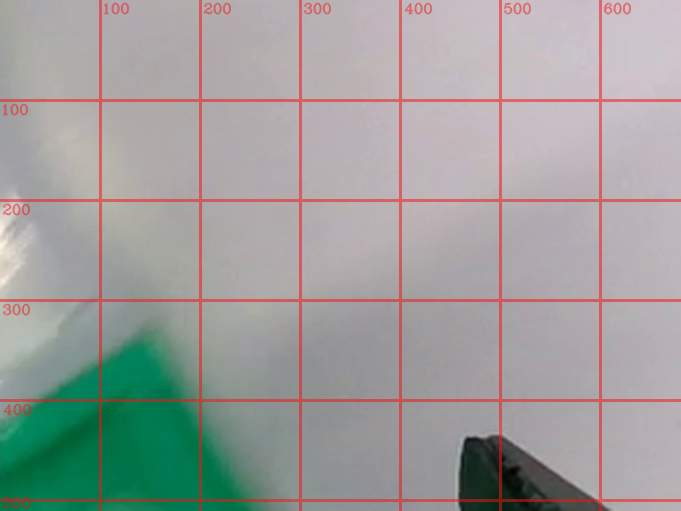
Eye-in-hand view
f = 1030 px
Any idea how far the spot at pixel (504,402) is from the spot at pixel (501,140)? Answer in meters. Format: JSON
{"value_m": 0.094}
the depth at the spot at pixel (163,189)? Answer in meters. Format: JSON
{"value_m": 0.348}
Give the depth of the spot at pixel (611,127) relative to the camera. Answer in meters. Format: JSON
{"value_m": 0.385}
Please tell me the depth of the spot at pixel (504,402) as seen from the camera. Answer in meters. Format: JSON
{"value_m": 0.371}
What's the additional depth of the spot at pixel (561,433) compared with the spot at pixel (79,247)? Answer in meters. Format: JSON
{"value_m": 0.064}
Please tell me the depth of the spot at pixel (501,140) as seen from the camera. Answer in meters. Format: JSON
{"value_m": 0.376}
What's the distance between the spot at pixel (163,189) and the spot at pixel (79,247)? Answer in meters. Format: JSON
{"value_m": 0.046}
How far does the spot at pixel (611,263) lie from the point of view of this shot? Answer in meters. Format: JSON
{"value_m": 0.383}
